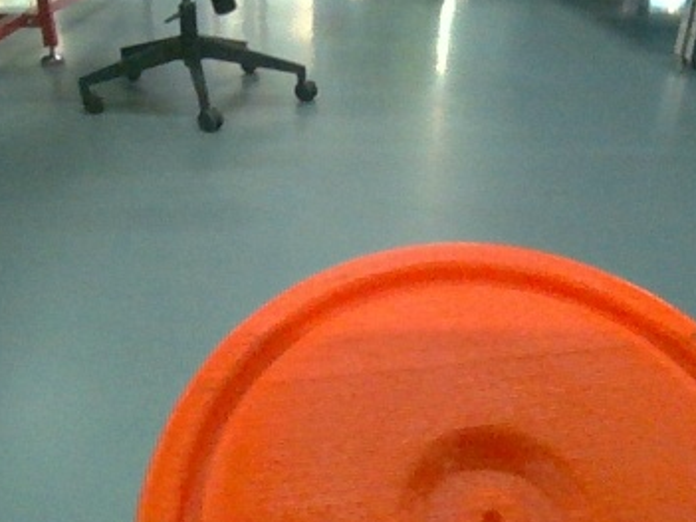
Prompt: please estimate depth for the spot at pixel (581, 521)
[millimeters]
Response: About 63 mm.

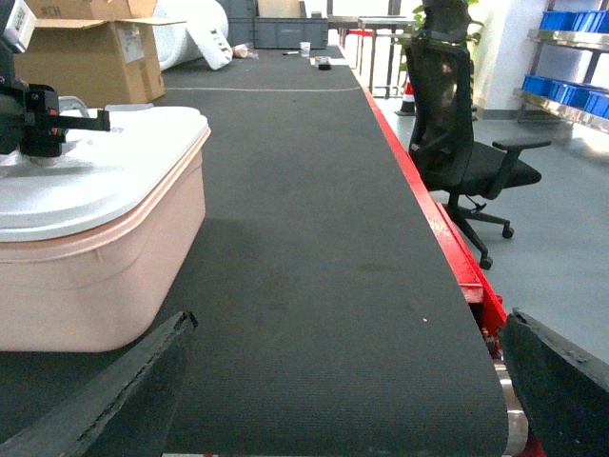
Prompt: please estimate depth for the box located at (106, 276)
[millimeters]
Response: About 298 mm.

